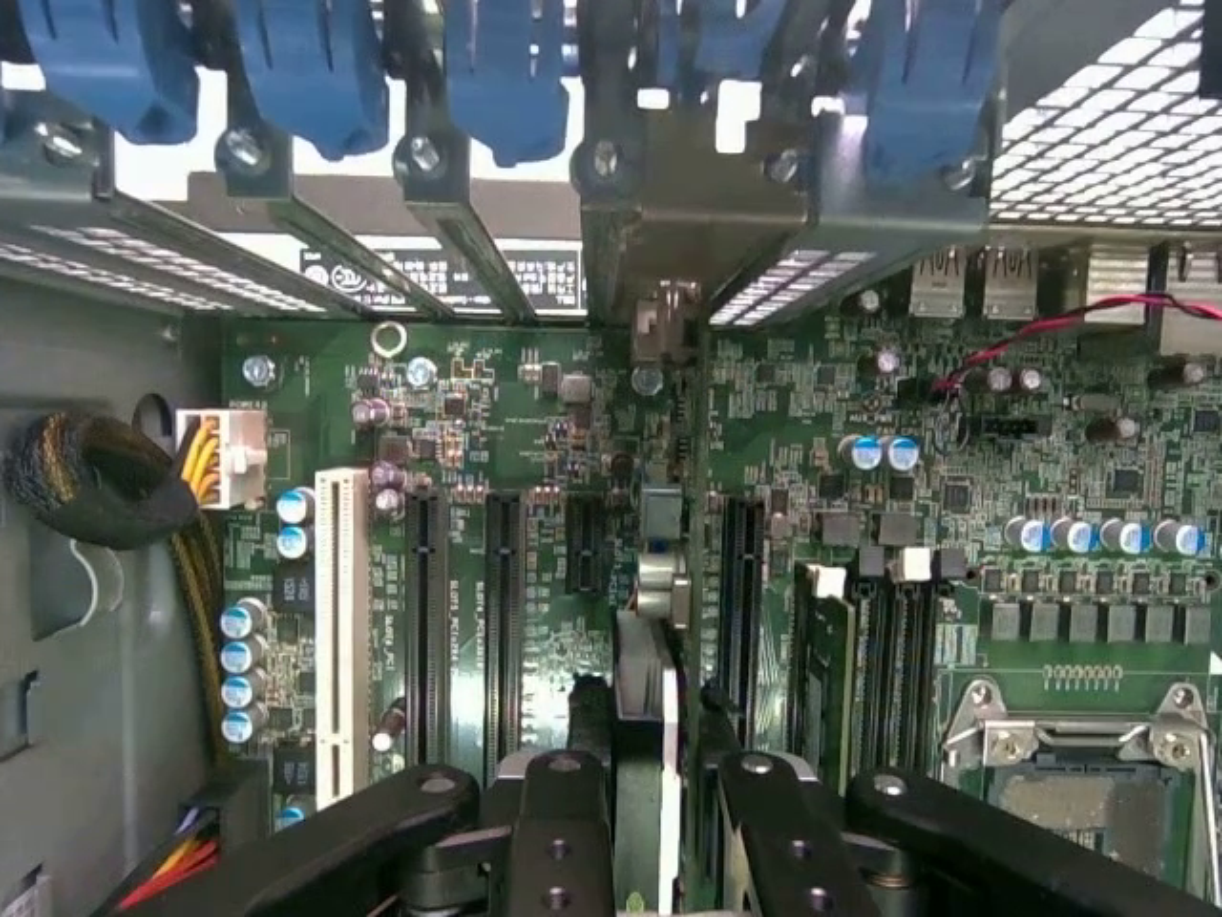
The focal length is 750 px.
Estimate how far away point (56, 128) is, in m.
0.082
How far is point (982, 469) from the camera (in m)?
0.197
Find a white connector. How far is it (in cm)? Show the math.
Pixel: (340, 488)
Edge pixels: (316, 638), (369, 638)
Size in the image = 369 − 316 = 53 px
Actual size ≈ 1.3 cm
Depth = focal length × actual size ÷ size in the image = 750 × 1.3 ÷ 53 = 18.4 cm
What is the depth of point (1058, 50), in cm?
8.4
